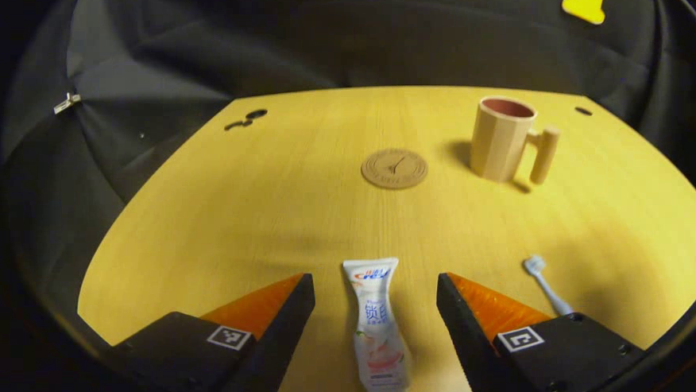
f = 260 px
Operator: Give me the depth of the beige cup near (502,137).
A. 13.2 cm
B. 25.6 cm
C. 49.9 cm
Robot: B
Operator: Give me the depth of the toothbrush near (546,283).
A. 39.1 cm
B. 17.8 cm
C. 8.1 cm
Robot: B
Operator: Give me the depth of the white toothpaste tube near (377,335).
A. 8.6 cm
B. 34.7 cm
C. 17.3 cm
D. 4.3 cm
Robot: C
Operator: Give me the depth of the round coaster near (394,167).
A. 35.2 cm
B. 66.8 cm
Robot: A
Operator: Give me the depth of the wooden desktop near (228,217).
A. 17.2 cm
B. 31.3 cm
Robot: B
